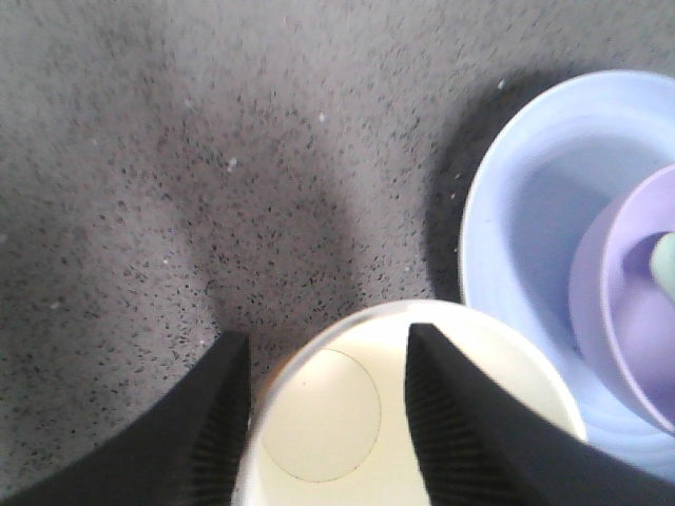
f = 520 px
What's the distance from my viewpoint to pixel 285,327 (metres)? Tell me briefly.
From where the picture was taken, pixel 285,327 is about 0.255 m away.
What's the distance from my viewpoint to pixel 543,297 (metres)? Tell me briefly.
Relative to the camera, pixel 543,297 sits at a depth of 0.271 m.
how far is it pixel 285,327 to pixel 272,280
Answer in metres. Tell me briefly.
The real-world distance between pixel 285,327 and pixel 272,280 is approximately 0.023 m.
